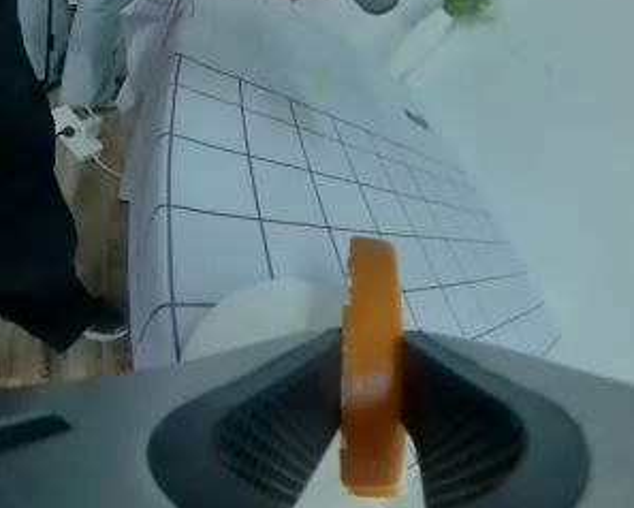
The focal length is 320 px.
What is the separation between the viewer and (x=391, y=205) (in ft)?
1.269

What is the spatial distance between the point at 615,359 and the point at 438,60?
775mm

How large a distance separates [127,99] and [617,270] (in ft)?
3.614

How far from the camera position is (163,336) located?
0.191 metres

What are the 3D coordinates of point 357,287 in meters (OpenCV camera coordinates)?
(0.015, 0.013, 0.125)

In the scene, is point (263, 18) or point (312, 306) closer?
point (312, 306)

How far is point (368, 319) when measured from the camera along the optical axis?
11.8 centimetres

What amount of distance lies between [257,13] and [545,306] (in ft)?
2.399

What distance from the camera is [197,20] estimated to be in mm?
328

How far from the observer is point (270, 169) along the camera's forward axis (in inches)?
11.54

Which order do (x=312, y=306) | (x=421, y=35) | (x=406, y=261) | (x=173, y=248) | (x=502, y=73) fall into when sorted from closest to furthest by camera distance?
(x=173, y=248)
(x=312, y=306)
(x=406, y=261)
(x=502, y=73)
(x=421, y=35)

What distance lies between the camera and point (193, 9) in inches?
13.08

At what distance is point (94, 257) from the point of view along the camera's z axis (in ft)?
2.923

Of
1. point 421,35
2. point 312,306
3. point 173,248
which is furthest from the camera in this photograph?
point 421,35

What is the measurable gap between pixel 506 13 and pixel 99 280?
4.194ft

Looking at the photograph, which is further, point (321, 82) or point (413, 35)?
point (413, 35)

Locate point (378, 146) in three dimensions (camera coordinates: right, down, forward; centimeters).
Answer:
(9.0, -15.8, 45.0)

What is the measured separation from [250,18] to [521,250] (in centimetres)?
64.1

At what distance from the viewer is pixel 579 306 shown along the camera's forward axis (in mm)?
468

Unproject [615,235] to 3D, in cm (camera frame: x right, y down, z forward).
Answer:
(49.8, -0.1, 41.1)

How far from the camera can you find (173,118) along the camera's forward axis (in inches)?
9.91

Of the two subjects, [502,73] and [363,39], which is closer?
[502,73]

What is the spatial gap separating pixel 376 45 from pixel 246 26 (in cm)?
65.1
